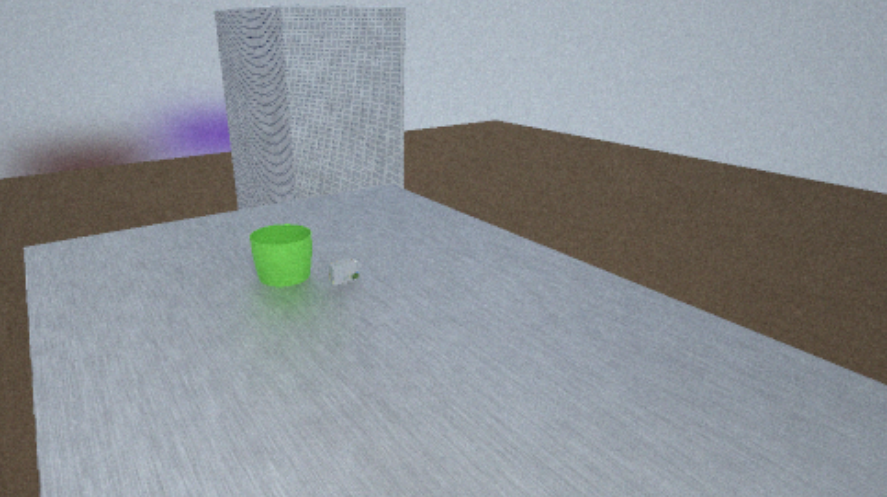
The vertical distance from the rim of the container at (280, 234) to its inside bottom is 0.083 meters.
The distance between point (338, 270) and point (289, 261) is 0.092 meters.
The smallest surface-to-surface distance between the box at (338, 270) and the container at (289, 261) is 0.040 meters.
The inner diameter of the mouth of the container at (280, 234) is 0.111 meters.
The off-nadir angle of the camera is 68°.
